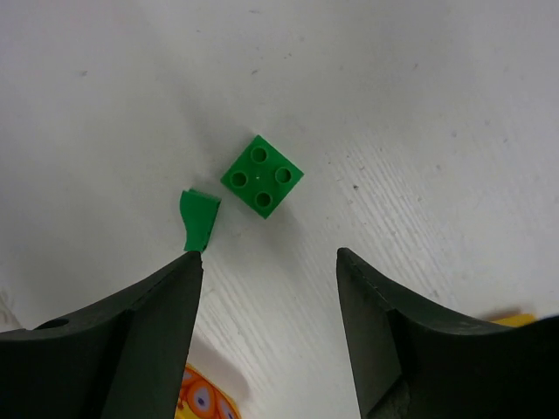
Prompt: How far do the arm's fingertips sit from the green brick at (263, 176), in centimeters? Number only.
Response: 4.5

